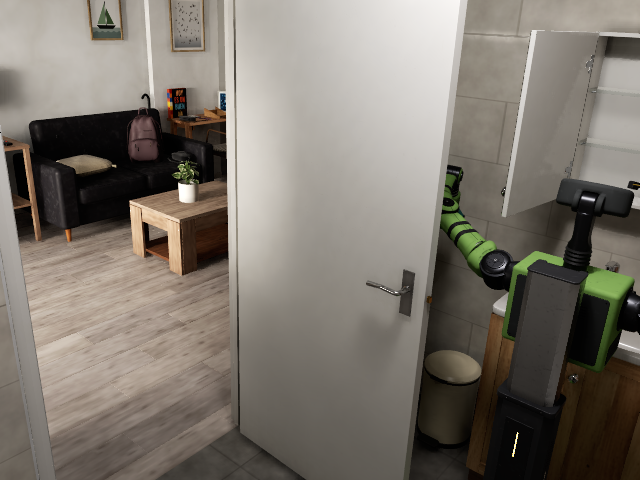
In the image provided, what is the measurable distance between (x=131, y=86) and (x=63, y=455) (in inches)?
157.71

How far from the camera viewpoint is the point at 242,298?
237.6 centimetres

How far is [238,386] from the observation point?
8.593 feet

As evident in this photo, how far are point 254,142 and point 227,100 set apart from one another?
0.774 feet

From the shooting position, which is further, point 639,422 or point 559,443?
point 559,443

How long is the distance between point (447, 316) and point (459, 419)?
0.471 m

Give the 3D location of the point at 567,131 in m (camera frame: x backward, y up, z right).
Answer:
(-1.956, 0.366, 0.835)

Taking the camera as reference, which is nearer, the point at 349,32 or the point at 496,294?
the point at 349,32

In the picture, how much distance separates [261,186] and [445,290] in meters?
1.089

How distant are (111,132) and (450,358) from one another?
3961 millimetres

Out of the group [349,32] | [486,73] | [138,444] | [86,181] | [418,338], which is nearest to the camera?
[349,32]

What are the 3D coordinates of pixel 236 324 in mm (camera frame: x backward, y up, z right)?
(-2504, -365, -361)

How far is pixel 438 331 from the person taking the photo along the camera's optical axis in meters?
2.806

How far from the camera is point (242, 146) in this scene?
2143 mm

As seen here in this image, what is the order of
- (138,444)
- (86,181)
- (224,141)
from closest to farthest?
(138,444), (86,181), (224,141)

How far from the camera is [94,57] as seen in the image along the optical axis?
5237 millimetres

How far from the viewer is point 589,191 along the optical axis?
147.6 centimetres

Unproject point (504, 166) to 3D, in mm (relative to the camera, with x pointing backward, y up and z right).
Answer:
(-2382, 302, 758)

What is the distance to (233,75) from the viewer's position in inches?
83.75

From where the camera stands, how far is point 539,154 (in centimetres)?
186.5

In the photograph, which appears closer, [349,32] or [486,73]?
[349,32]

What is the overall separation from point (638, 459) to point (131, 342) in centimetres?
256.2

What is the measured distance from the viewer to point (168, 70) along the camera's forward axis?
5792mm
